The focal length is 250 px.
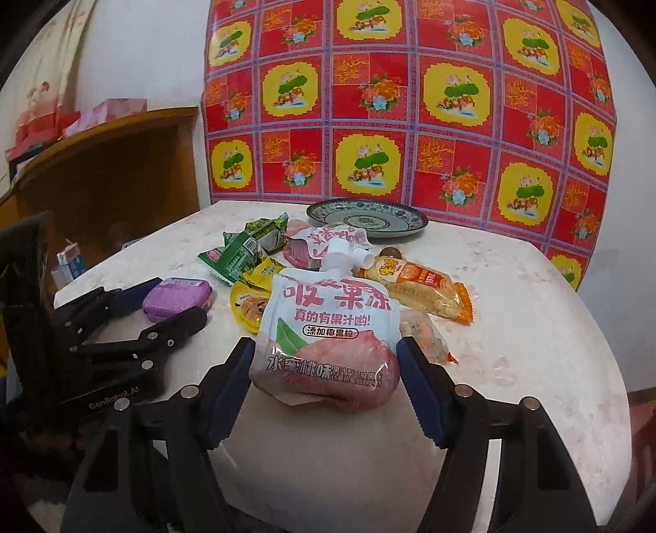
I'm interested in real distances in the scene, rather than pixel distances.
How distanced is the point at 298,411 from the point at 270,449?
2.6 cm

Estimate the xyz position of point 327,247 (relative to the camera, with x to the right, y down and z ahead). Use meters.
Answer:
(-0.001, -0.024, 0.217)

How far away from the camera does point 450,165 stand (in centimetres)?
35.5

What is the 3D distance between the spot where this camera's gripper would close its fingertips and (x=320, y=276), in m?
0.039

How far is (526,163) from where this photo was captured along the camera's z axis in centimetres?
29.6

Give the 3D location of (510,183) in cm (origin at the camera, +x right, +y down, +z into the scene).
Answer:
(30.9, -15.6, 32.6)

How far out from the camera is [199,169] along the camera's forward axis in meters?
0.511

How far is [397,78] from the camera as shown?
0.307 meters

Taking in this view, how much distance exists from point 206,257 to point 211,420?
0.170 metres

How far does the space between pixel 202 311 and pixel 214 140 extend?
1.552 feet

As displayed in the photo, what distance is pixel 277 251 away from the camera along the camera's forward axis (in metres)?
0.271

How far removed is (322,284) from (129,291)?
0.574 ft

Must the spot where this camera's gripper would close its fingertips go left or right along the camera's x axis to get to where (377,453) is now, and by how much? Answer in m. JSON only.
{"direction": "right", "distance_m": 0.022}

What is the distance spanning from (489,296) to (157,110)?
0.627m

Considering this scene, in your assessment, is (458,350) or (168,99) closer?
(458,350)

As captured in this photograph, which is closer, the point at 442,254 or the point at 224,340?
the point at 224,340

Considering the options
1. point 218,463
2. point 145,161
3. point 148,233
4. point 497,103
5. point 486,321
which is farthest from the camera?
point 148,233

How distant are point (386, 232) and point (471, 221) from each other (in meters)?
0.218

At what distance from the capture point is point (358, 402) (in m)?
0.104

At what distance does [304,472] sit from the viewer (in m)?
0.087

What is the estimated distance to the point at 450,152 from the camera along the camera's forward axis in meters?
0.344

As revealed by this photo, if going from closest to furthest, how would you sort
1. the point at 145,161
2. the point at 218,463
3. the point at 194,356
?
the point at 218,463 → the point at 194,356 → the point at 145,161

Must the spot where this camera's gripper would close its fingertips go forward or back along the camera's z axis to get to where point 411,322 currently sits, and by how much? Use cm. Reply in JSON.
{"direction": "forward", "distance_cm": 2.7}

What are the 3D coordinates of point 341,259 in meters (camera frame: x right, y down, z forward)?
(0.010, -0.012, 0.203)

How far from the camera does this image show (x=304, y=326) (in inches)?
4.57

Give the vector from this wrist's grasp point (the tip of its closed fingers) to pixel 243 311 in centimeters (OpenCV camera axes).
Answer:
(-5.8, -1.2, 3.1)

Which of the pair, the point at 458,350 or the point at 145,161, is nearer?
the point at 458,350
